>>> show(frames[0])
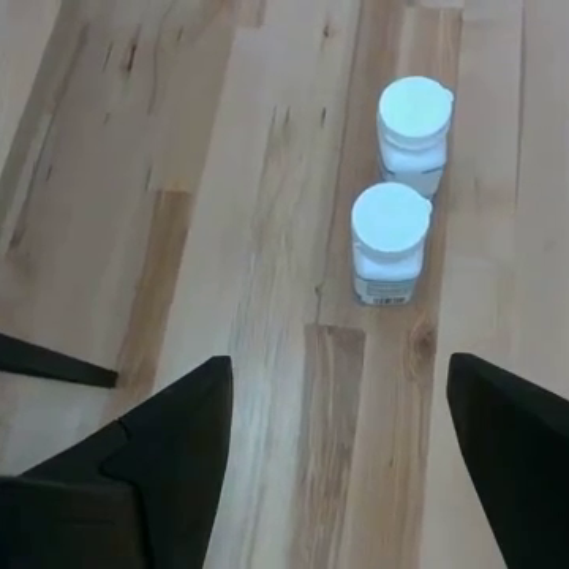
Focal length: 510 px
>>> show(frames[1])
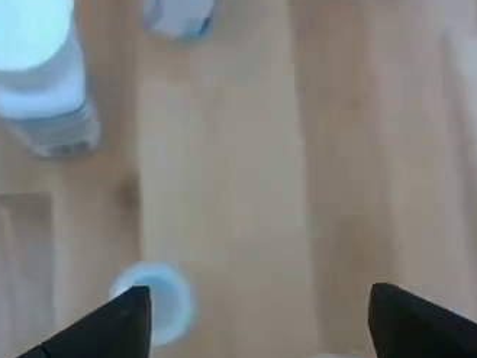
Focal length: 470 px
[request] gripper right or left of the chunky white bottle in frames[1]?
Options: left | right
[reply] right
